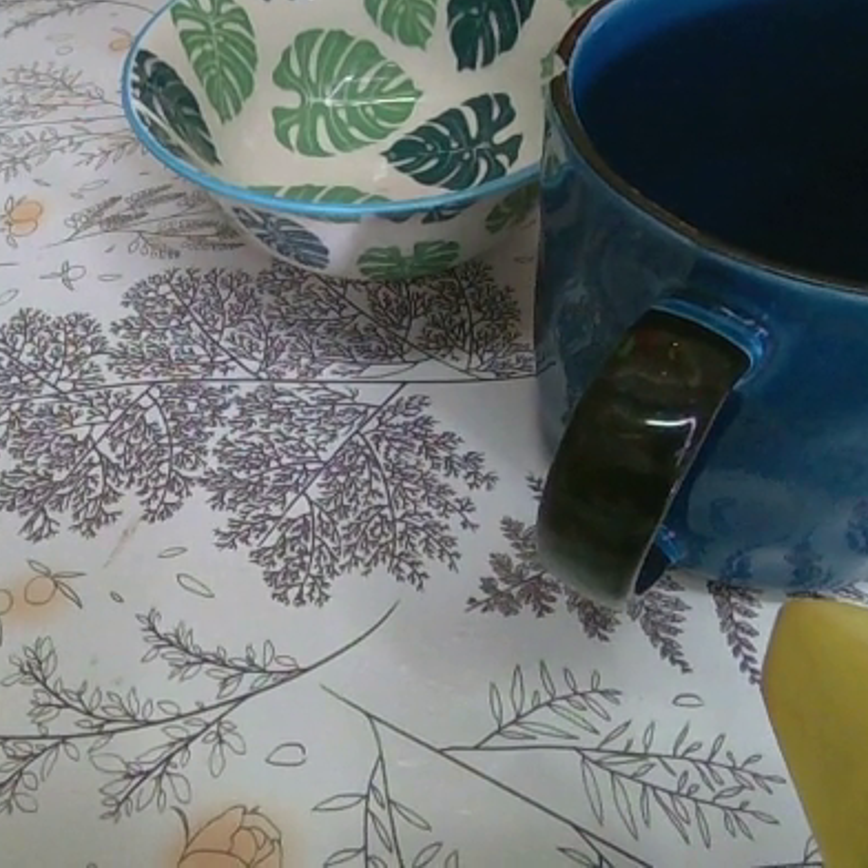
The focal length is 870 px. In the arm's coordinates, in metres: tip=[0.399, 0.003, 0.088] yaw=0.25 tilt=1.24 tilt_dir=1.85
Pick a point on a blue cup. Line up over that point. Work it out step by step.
Blue cup: pixel (778, 297)
Where the gripper would land: (375, 837)
Error right in the picture ≈ 0.056 m
Error up in the picture ≈ 0.035 m
Picture right, in the arm's axes = (cos(yaw), sin(yaw)) = (cos(0.25), sin(0.25)) = (0.969, 0.247)
Picture up, in the arm's axes = (-sin(yaw), cos(yaw)) = (-0.247, 0.969)
Move = error right · picture right + error up · picture up = 0.056 · (0.969, 0.247) + 0.035 · (-0.247, 0.969) = (0.046, 0.048) m
Goal = tip + move = (0.399, 0.003) + (0.046, 0.048) = (0.445, 0.051) m
Distance to move = √(0.046² + 0.048²) = 0.066 m
Lined up already (within 0.02 m)? 0.066 ≥ 0.02, so no
